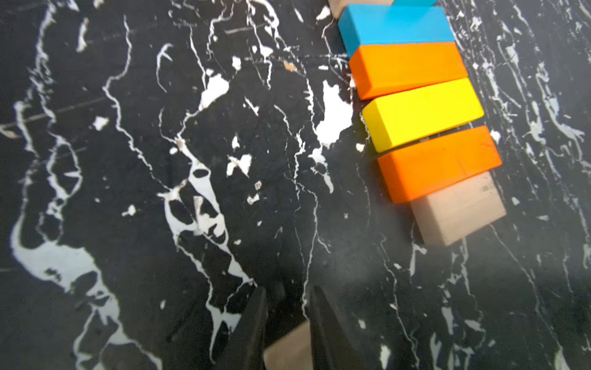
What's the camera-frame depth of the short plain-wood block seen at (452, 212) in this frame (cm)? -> Around 12.5 cm
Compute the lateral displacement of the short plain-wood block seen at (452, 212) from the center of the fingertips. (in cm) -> 9.9 cm to the right
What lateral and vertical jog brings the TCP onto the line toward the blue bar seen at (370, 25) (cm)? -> 5.5 cm to the right; 11.2 cm up
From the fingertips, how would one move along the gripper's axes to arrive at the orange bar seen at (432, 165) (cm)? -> 8.9 cm to the right; 3.8 cm up; 5.6 cm forward
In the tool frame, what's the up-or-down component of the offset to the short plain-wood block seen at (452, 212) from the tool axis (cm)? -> 1.5 cm up
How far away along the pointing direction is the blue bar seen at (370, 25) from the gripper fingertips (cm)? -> Around 10.5 cm
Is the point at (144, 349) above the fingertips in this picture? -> No
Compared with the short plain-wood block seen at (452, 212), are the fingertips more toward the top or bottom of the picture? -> Bottom
